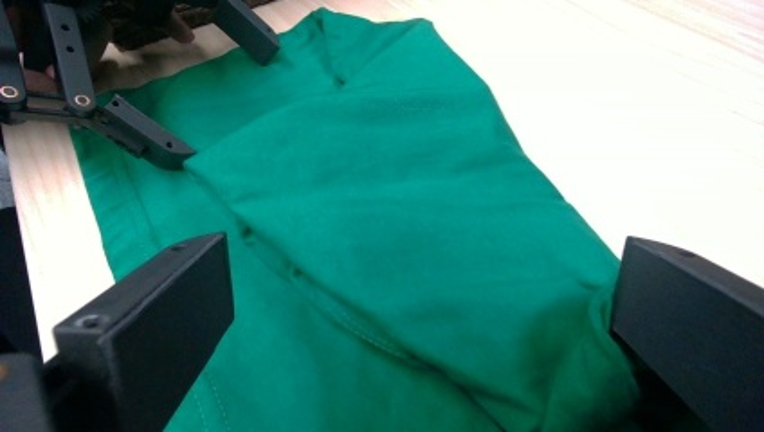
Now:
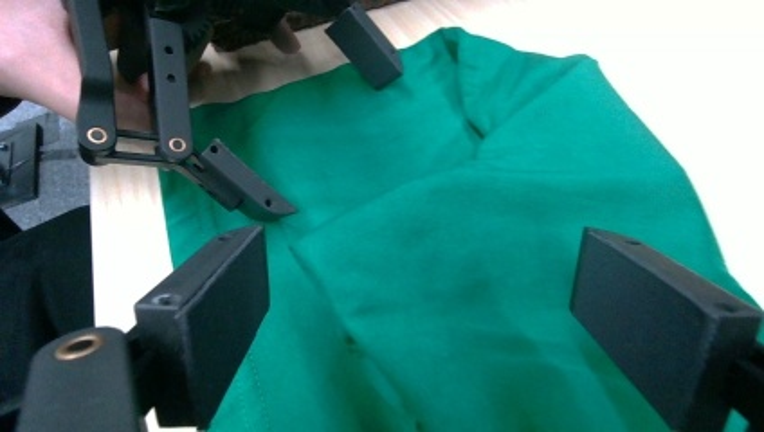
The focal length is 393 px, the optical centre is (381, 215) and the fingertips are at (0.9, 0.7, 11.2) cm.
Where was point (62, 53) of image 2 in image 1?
out of view
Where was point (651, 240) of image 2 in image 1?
[455, 128]
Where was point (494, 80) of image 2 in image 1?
[354, 44]
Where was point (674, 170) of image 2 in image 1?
[480, 85]
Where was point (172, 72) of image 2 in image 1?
[70, 45]
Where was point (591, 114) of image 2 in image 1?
[424, 57]
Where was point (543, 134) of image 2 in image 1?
[389, 76]
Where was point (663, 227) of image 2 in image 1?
[466, 120]
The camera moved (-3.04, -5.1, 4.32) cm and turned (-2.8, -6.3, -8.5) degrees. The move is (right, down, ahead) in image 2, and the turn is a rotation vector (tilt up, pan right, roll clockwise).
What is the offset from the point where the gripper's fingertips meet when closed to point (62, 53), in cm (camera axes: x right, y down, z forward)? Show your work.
In image 1: out of view, so can't triangulate
Depth ≈ 14.6 cm
Right of the camera ≈ -12.0 cm
Down from the camera ≈ -6.1 cm
From the fingertips = (right, down, depth) − fingertips = (-12.0, -6.1, 14.6) − (0.9, 0.7, 11.2) = (-12.9, -6.8, 3.4) cm
If I closed now, would that point be between the fingertips? no
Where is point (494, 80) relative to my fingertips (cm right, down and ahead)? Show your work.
In image 1: (354, 44)
Lens distortion: small
Corrected for the turn = (354, 44) rotated by (2.8, 6.3, 8.5) degrees = (425, 21)
Shift in x = 425 − 494 = -69 px
Pixels from centre = 425 − 381 = 44 px
Depth = (focal length × move right − pixels from centre × move ahead) / shift = (393 × (-3.04) − 44 × 4.32) / (-69) = (-1194.72 − 190.08) / (-69) = -1384.8 / (-69) = 20.1 cm
Right of the camera = (x − centre x) × depth / focal length = (494 − 381) × 20.1 / 393 = 5.8 cm
Down from the camera = (y − centre y) × depth / focal length = (80 − 215) × 20.1 / 393 = -6.9 cm
From the fingertips = (right, down, depth) − fingertips = (5.8, -6.9, 20.1) − (0.9, 0.7, 11.2) = (4.9, -7.6, 8.9) cm
If I closed now, would that point be between the fingertips? no
